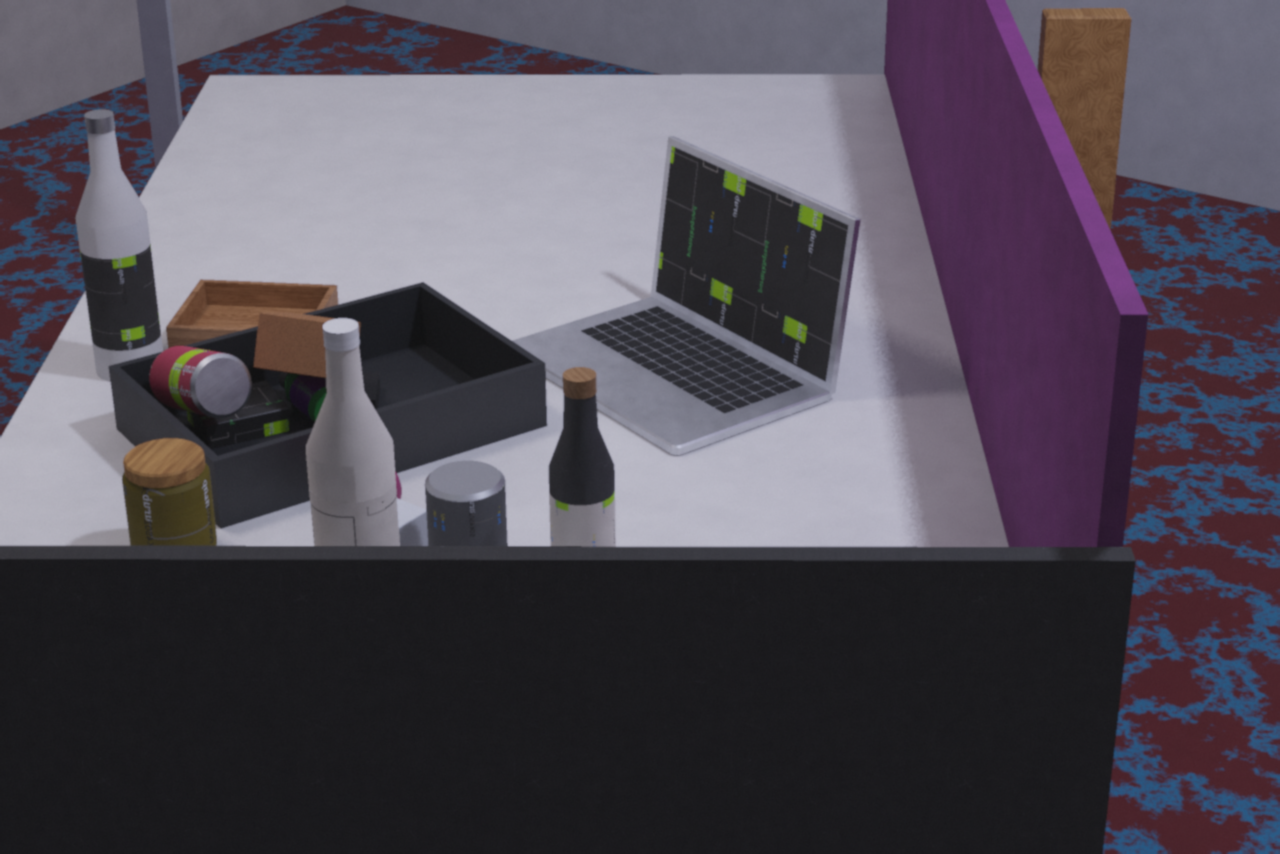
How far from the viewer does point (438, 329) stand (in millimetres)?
2504

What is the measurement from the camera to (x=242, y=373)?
2.252 m

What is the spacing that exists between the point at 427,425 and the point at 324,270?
534mm

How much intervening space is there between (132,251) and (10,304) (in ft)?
7.235

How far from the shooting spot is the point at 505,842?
69.89 inches

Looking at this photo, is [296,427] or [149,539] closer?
[149,539]

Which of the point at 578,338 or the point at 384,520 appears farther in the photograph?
the point at 578,338

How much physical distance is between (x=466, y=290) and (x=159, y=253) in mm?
413

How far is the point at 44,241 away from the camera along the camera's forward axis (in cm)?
477.8

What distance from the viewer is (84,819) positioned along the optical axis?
1.770 metres

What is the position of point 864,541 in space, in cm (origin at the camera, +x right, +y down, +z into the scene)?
(21.8, 11.1, 214.9)

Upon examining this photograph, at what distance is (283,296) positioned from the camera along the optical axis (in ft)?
8.627

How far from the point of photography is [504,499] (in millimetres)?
2042

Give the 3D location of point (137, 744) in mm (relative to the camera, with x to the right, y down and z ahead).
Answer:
(-394, 249, 1736)

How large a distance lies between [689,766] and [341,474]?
40.7 cm

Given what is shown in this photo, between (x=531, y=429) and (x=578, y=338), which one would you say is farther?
(x=578, y=338)

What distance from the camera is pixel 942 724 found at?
1.717 meters

